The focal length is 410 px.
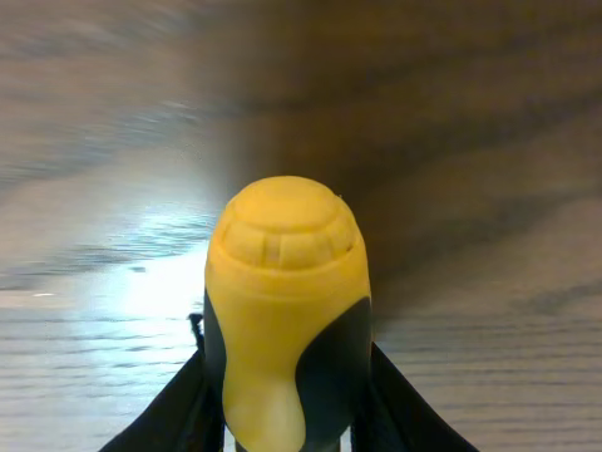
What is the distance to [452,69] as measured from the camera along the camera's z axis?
79 mm

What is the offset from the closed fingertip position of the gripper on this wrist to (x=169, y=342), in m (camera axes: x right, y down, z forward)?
(-0.029, -0.004, 0.009)

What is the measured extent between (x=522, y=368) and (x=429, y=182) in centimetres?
5.5

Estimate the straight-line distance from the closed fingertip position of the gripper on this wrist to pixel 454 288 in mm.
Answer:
45

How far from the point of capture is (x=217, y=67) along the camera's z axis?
3.15 inches

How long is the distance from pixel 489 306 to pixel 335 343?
0.047m

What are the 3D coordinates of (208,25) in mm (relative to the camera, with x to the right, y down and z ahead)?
(-18, -39, 77)

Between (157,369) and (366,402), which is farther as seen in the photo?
(157,369)

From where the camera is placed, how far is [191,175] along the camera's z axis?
8.8cm

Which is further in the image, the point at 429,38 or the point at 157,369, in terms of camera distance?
the point at 157,369

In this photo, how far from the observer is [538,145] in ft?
0.274

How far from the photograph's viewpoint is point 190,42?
7.8 centimetres

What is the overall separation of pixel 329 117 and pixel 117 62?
0.145 feet

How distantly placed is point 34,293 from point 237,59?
3.06 inches

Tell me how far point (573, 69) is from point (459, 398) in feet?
0.264

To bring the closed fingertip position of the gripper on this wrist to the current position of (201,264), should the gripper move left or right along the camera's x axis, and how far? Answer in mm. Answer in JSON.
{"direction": "left", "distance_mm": 19}

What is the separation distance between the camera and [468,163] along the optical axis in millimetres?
85

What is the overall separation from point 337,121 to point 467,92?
0.025 m

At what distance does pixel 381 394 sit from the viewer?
0.071m

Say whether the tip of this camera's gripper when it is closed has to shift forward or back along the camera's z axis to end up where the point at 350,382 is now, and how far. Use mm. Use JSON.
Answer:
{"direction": "back", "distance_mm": 21}

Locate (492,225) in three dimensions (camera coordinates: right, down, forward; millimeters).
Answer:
(41, 0, 90)

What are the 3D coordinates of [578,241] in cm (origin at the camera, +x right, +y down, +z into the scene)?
(6.0, 0.3, 9.1)

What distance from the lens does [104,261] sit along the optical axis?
3.79 inches

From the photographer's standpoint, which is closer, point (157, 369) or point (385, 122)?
point (385, 122)

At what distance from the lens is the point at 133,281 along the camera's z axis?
9.8 cm
